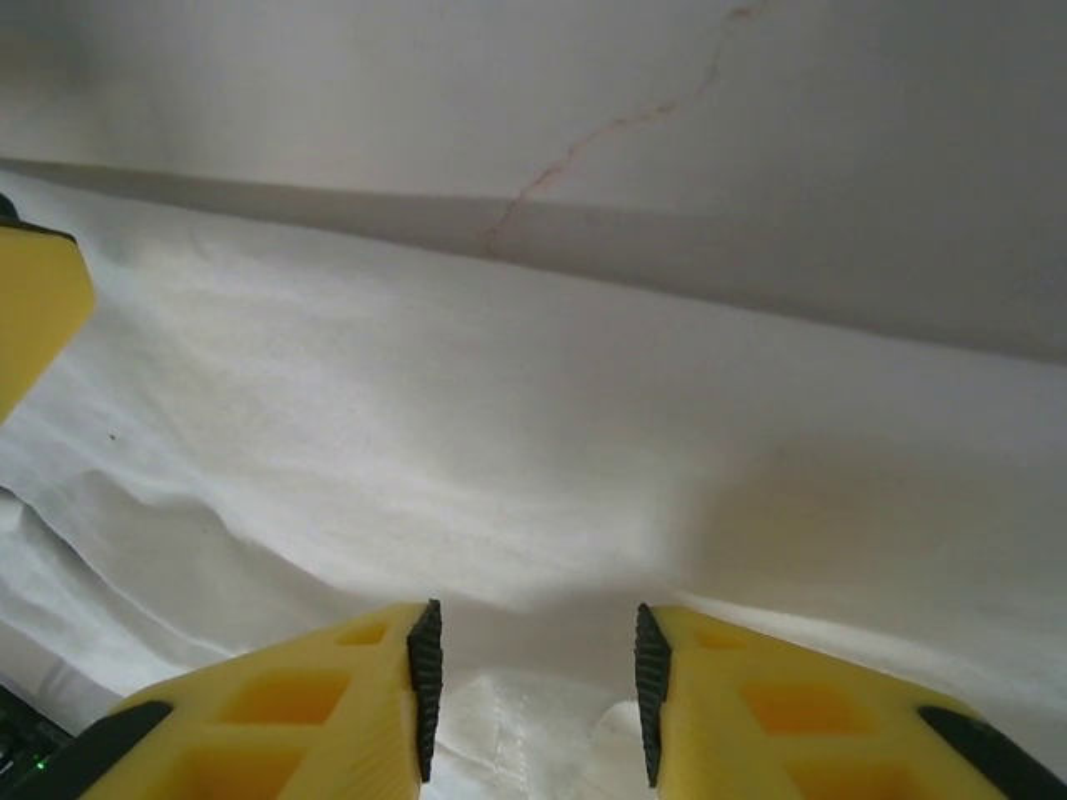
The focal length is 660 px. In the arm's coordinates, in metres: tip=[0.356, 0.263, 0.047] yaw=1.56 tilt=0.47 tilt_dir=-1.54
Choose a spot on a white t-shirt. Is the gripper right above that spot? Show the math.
White t-shirt: pixel (419, 434)
Where the gripper would land: (616, 514)
Error right in the picture ≈ -0.042 m
Error up in the picture ≈ 0.006 m
Picture right, in the arm's axes = (cos(yaw), sin(yaw)) = (cos(1.56), sin(1.56)) = (0.011, 1.000)
Picture up, in the arm's axes = (-sin(yaw), cos(yaw)) = (-1.000, 0.011)
Move = error right * picture right + error up * picture up = -0.042 * (0.011, 1.000) + 0.006 * (-1.000, 0.011) = (-0.006, -0.042) m
Goal = tip + move = (0.356, 0.263) + (-0.006, -0.042) = (0.350, 0.221) m
Distance to move = sqrt((-0.006)^2 + (-0.042)^2) = 0.042 m
Lined up (within 0.02 m)? 0.042 >= 0.02, so no
